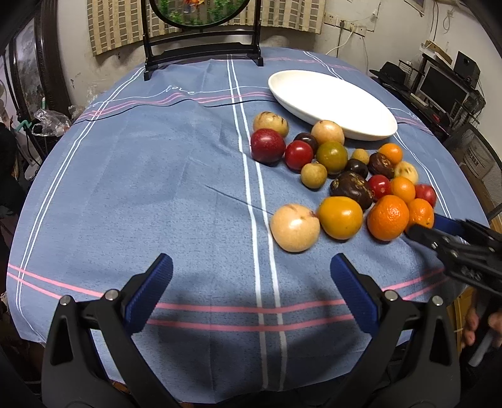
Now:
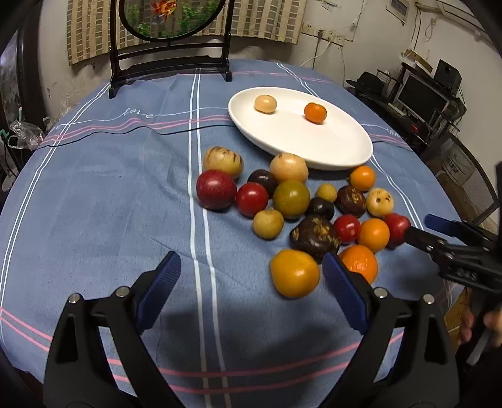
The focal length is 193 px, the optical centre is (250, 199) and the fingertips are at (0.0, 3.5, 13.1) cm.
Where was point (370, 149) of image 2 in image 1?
[395, 126]
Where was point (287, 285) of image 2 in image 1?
[336, 223]
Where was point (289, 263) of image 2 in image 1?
[336, 204]
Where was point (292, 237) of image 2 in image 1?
[334, 187]
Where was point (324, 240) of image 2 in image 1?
[360, 189]
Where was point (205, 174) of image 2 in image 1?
[258, 132]
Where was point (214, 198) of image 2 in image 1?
[268, 151]
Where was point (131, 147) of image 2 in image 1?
[181, 114]
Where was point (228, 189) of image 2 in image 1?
[279, 145]
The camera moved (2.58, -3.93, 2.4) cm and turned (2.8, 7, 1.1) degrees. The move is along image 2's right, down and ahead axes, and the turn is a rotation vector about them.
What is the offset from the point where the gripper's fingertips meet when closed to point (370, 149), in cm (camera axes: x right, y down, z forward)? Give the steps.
Same point in image 1: (395, 126)
Lens distortion: too large to triangulate
Depth ≈ 26.4 cm
Right of the camera ≈ 19.6 cm
Down from the camera ≈ -8.2 cm
From the fingertips = (right, down, depth) - fingertips = (19.6, -8.2, 26.4) - (0.0, 3.5, 13.1) = (19.6, -11.7, 13.3) cm
Would the fingertips close on that exact spot? no
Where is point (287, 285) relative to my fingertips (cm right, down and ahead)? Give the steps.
Same point in image 1: (336, 223)
Lens distortion: too large to triangulate
Depth ≈ 13.1 cm
Right of the camera ≈ 2.8 cm
Down from the camera ≈ 6.4 cm
From the fingertips = (right, down, depth) - fingertips = (2.8, 6.4, 13.1) - (0.0, 3.5, 13.1) = (2.8, 2.9, 0.0) cm
Would the fingertips close on that exact spot? no
